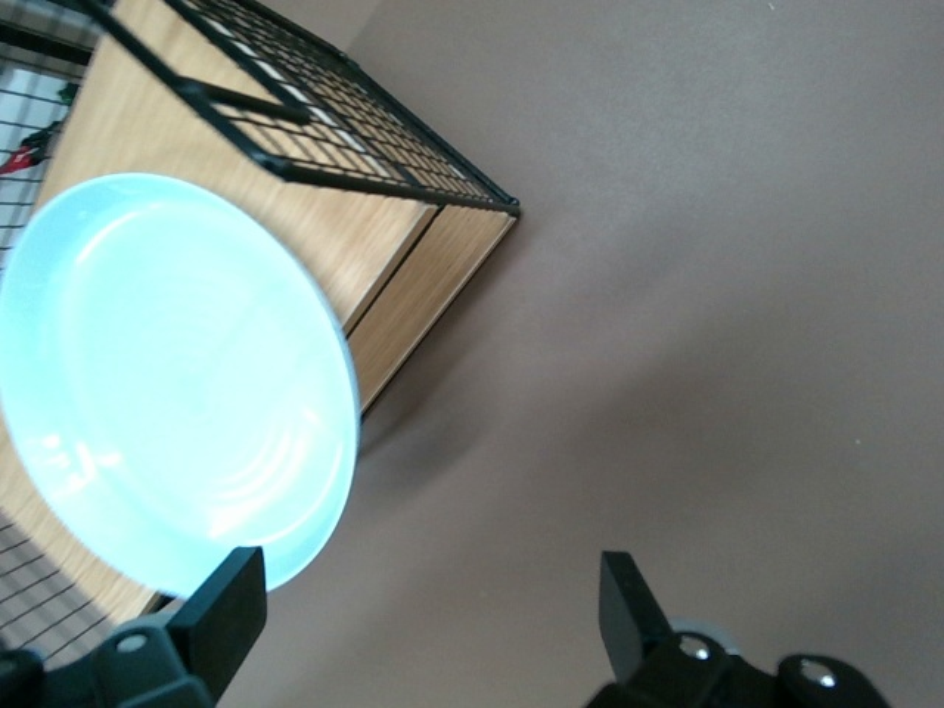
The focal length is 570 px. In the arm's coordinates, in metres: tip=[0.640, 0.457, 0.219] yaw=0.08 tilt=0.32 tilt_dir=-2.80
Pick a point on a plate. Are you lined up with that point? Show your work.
Plate: pixel (179, 387)
Going straight down, the gripper lands at: (561, 381)
Error right in the image ≈ -0.146 m
Error up in the image ≈ 0.029 m
Image right, in the arm's axes = (cos(yaw), sin(yaw)) = (cos(0.08), sin(0.08)) = (0.997, 0.080)
Image up, in the arm's axes = (-sin(yaw), cos(yaw)) = (-0.080, 0.997)
Move = error right × image right + error up × image up = -0.146 × (0.997, 0.080) + 0.029 × (-0.080, 0.997) = (-0.148, 0.017) m
New position = tip + move = (0.640, 0.457) + (-0.148, 0.017) = (0.492, 0.474) m
Distance to move = √((-0.148)² + 0.017²) = 0.149 m
Lined up (within 0.02 m)? 0.149 ≥ 0.02, so no
